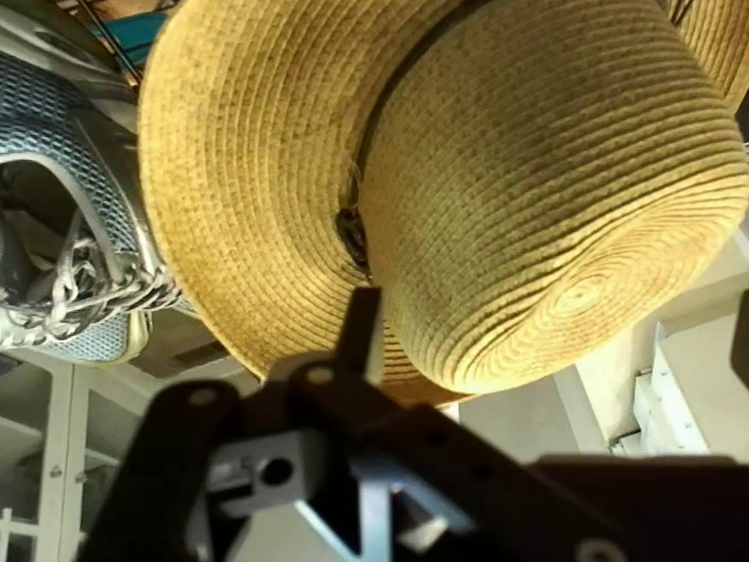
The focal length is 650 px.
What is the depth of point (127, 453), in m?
0.10
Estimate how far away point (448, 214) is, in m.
0.24
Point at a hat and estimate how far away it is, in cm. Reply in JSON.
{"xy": [438, 126], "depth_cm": 23.2}
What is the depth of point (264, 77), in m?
0.24
